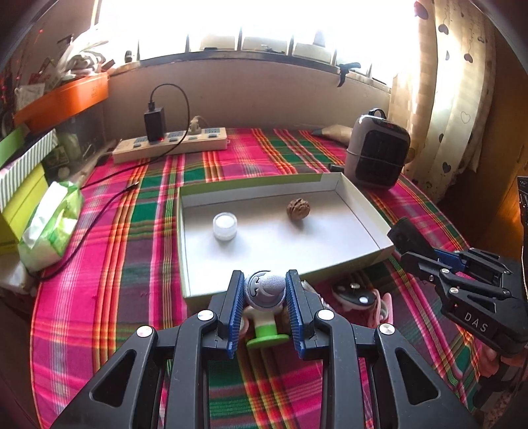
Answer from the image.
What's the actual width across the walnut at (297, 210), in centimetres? ~2.9 centimetres
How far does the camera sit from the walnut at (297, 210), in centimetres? ~24.2 centimetres
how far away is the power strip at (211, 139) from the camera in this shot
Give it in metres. ~0.369 metres
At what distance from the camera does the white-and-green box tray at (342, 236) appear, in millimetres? ~247 millimetres
